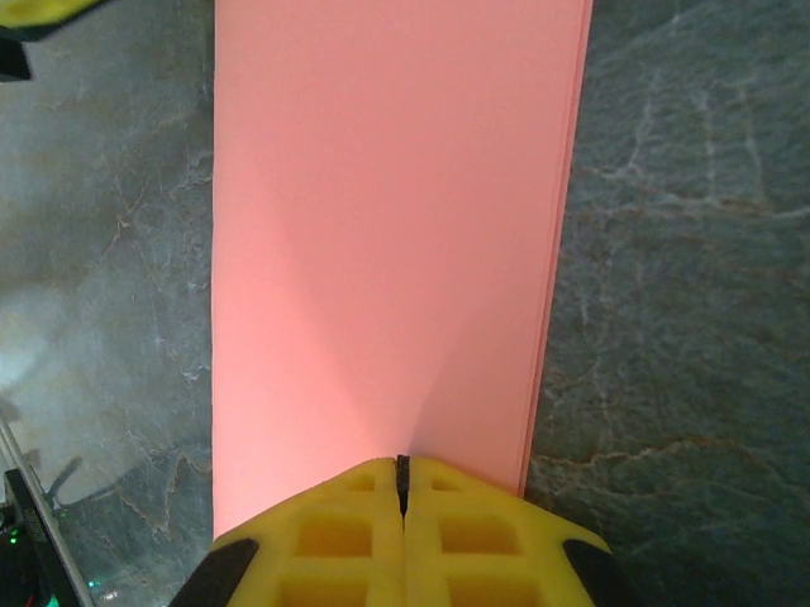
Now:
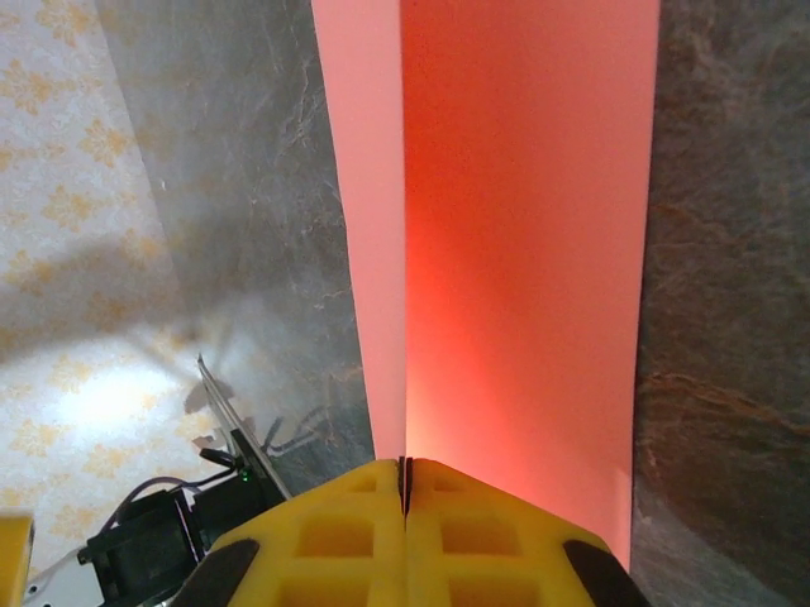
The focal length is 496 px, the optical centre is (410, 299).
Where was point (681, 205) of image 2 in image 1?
[759, 452]
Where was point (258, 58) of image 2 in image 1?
[180, 68]
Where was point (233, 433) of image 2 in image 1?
[9, 474]
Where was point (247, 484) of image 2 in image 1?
[15, 548]
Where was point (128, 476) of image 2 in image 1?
out of view
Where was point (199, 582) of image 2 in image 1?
on the gripper
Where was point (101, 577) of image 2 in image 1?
out of view
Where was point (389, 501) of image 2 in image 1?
on the gripper
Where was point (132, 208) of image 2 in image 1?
out of view
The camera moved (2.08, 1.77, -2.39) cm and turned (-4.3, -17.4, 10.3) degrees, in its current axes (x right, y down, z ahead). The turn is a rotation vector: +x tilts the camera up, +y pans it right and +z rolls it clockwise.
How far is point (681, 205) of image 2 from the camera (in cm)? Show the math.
Match in image 1: (759, 452)
Lens distortion: small
With the camera's turn undone = (759, 452) rotated by (4.3, 17.4, -10.3) degrees = (1075, 356)
Parallax in x = 1075 - 681 = 394 px
Pixels from centre = 1075 - 410 = 665 px
Depth = (focal length * move right - pixels from centre * move ahead) / parallax = (496 * 2.08 - 665 * (-2.39)) / 394 = (1031.68 - (-1589.35)) / 394 = 2621.03 / 394 = 6.7 cm
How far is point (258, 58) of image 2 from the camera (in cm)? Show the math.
Match in image 1: (180, 68)
Lens distortion: small
With the camera's turn undone = (180, 68) rotated by (4.3, 17.4, -10.3) degrees = (303, 76)
Parallax in x = 303 - 258 = 45 px
Pixels from centre = 303 - 410 = -107 px
Depth = (focal length * move right - pixels from centre * move ahead) / parallax = (496 * 2.08 - (-107) * (-2.39)) / 45 = (1031.68 - 255.73) / 45 = 775.95 / 45 = 17.2 cm
